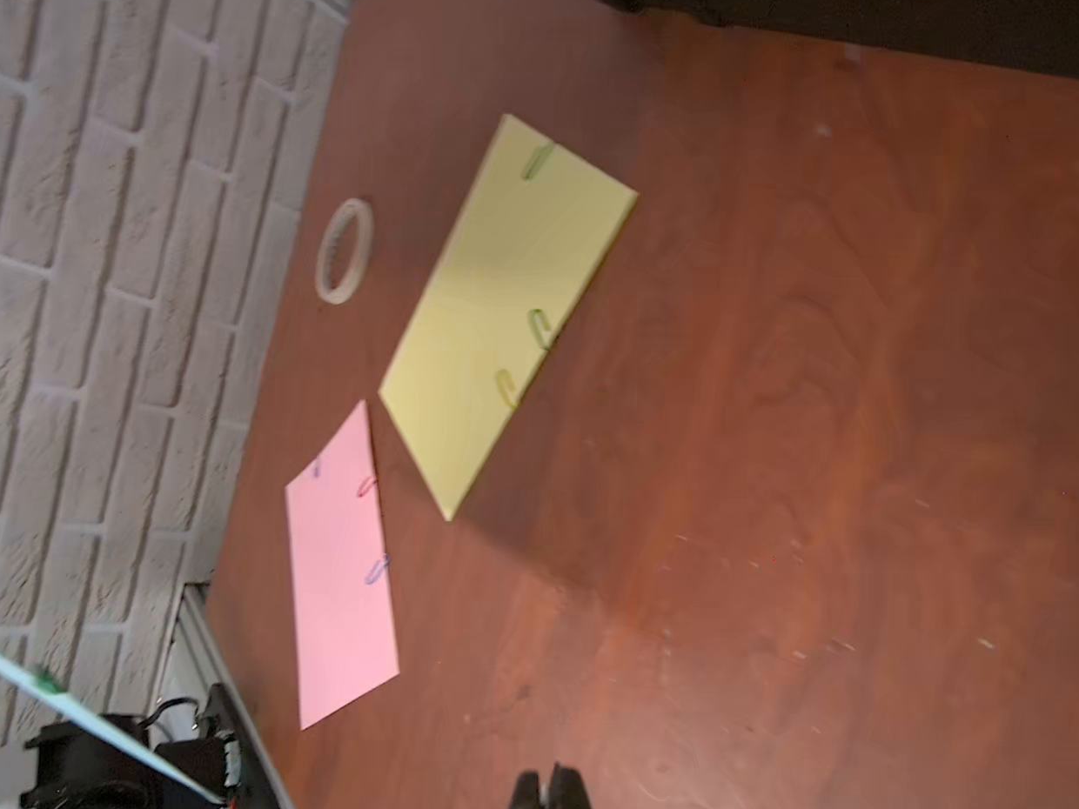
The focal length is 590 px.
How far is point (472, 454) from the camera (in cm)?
37.0
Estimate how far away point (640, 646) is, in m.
0.26
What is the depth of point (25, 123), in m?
0.57
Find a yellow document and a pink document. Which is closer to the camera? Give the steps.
Yellow document: at (543, 212), depth ≈ 35.6 cm
Pink document: at (340, 564), depth ≈ 47.7 cm
Compare the depths: 35.6 < 47.7
Closer: yellow document
